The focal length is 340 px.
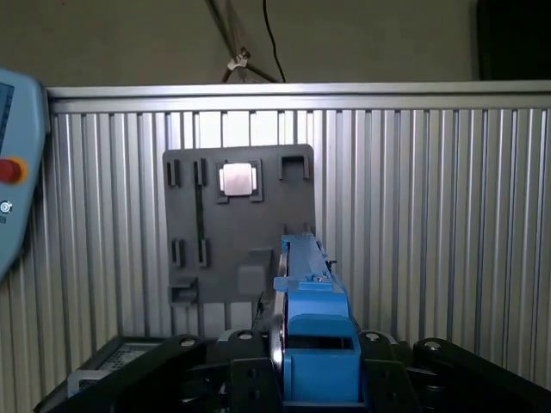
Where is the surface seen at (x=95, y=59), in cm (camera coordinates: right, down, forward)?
(-67.7, -57.2, 127.1)

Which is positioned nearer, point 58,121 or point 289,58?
point 58,121

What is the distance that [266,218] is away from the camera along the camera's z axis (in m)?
0.47

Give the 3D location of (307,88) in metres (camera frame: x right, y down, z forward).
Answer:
(0.045, -0.167, 0.462)

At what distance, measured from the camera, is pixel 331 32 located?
1.24 metres

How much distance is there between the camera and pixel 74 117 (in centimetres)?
47.2

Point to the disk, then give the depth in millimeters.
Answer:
(276,342), 113 millimeters

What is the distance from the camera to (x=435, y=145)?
465 mm

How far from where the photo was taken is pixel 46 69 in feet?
4.20

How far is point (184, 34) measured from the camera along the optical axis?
1.26 m

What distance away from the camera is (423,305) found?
47.5cm

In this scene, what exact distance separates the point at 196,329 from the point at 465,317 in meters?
0.38

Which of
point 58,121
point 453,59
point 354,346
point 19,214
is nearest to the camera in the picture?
point 354,346

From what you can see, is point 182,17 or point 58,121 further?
point 182,17

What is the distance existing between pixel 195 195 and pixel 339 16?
3.588ft

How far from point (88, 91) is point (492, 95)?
55.6 cm

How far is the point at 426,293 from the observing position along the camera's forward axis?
1.555 feet

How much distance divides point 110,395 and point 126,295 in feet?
1.45
